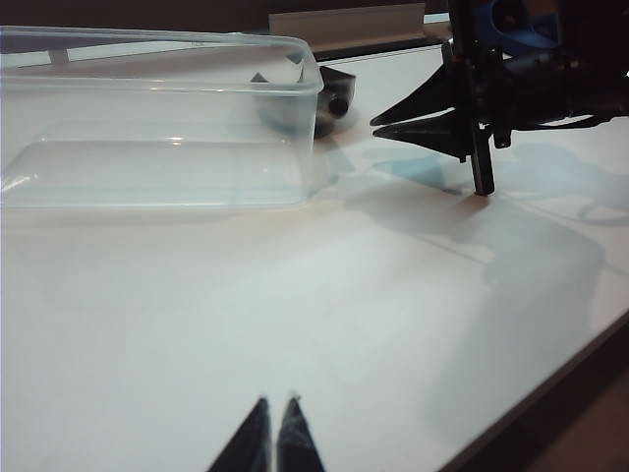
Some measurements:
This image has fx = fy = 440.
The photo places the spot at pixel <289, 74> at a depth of 44.4 centimeters.
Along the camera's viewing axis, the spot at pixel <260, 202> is 39.0 centimeters out.
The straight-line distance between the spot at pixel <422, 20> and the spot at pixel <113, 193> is 80.2 centimeters.
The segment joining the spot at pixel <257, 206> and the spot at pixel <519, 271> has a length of 21.7 centimeters.
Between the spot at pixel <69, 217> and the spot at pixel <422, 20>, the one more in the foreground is the spot at pixel <69, 217>.
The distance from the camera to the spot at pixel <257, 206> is 38.6 centimeters.
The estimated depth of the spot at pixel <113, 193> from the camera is 38.3 centimeters.
